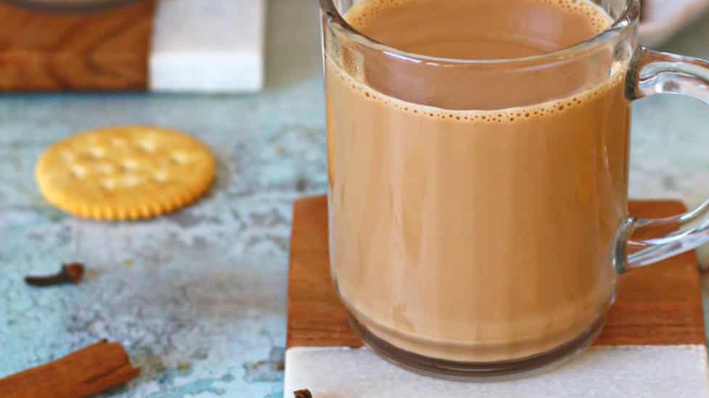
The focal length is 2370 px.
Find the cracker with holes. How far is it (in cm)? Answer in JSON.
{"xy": [125, 172], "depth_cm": 63.9}
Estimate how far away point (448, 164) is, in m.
0.528
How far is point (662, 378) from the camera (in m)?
0.555
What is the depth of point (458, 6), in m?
0.565
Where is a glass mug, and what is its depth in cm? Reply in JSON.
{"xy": [498, 156], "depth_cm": 52.6}
